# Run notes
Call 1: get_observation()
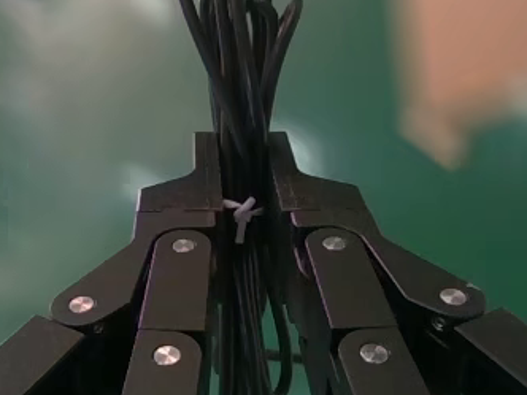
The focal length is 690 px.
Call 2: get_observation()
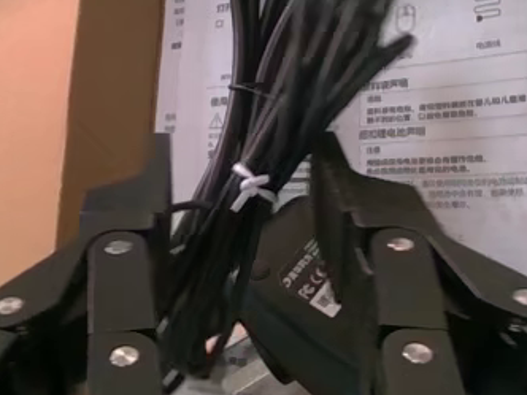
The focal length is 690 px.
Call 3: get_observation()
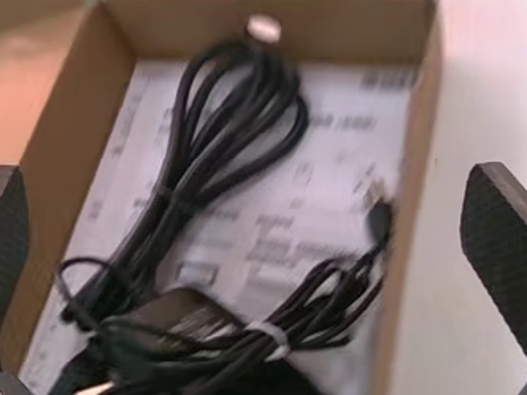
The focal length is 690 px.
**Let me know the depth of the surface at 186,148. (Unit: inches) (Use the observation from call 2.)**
12.1in

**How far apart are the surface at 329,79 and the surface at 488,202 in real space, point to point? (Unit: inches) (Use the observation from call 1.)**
8.2in

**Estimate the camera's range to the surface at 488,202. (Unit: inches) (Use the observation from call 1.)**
21.7in

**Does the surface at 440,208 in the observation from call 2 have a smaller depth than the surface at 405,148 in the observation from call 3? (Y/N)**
Y

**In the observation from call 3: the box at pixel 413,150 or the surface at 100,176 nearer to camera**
The box at pixel 413,150

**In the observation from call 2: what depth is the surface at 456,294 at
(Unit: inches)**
4.6in

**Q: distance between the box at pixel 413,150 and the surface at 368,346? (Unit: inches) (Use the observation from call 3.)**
3.4in

